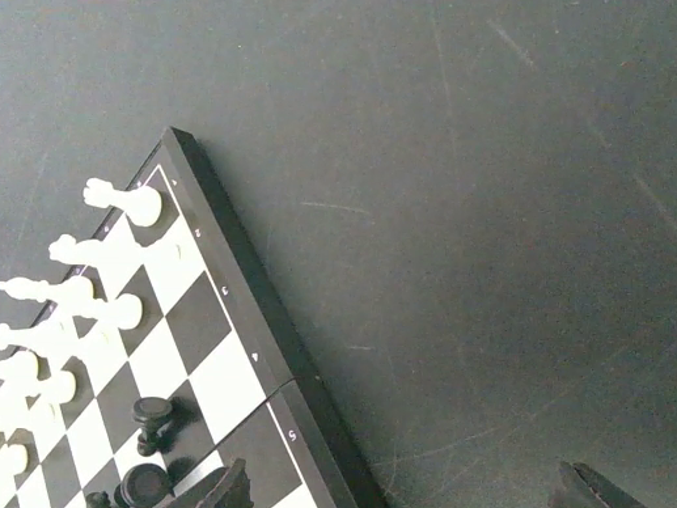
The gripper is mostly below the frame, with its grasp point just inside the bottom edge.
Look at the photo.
Do I correct left or right to get aligned with the black pawn @ x=151, y=411? Left
is the board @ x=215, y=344 left of the jaws Yes
How far ahead along the tool axis is the board from the TCP? Approximately 10.2 cm
how far ahead of the gripper tips is the black pawn @ x=151, y=411 along its axis Approximately 9.1 cm
